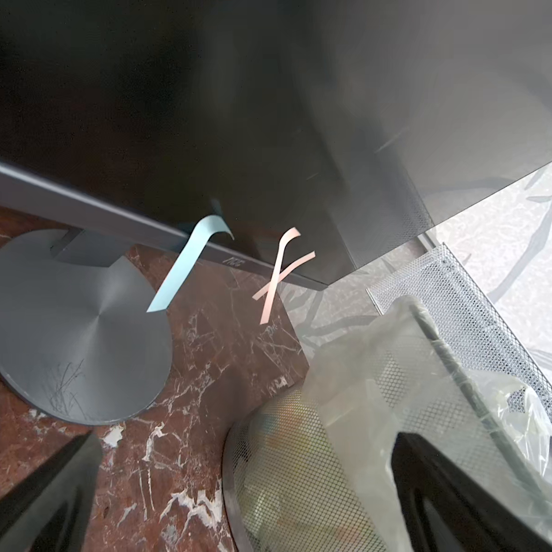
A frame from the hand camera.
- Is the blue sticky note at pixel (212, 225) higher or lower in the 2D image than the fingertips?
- Higher
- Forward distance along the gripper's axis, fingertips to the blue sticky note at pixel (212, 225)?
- 10.8 cm
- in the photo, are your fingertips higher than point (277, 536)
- Yes
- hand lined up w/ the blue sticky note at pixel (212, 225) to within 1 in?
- No
